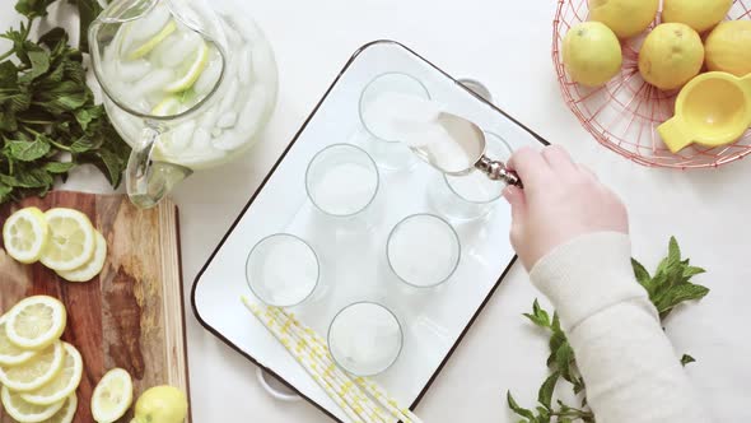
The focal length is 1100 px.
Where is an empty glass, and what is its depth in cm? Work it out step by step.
Location: (378, 125)
Opposite edges: (385, 168), (390, 73)
Apparent size = √((390 - 385)² + (168 - 73)²) = 95 px
Actual size ≈ 10.4 cm
Distance from the camera = focal length × actual size / apparent size = 1100 × 10.4 / 95 = 120.4 cm
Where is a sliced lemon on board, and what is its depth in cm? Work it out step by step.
Location: (69, 240)
Opposite edges: (65, 269), (71, 209)
Apparent size = √((71 - 65)² + (269 - 209)²) = 60 px
Actual size ≈ 6.4 cm
Distance from the camera = focal length × actual size / apparent size = 1100 × 6.4 / 60 = 117.3 cm
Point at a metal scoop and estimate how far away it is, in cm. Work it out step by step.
Location: (470, 149)
Opposite edges: (413, 147), (522, 185)
Apparent size = √((522 - 413)² + (185 - 147)²) = 115 px
Actual size ≈ 11.3 cm
Distance from the camera = focal length × actual size / apparent size = 1100 × 11.3 / 115 = 108.1 cm
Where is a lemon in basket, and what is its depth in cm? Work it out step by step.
Location: (671, 56)
Opposite edges: (649, 82), (693, 29)
Apparent size = √((693 - 649)² + (82 - 29)²) = 69 px
Actual size ≈ 7.1 cm
Distance from the camera = focal length × actual size / apparent size = 1100 × 7.1 / 69 = 113.2 cm
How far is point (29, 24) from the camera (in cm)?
119.5
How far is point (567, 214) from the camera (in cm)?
99.1
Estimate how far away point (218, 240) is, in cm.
121.9
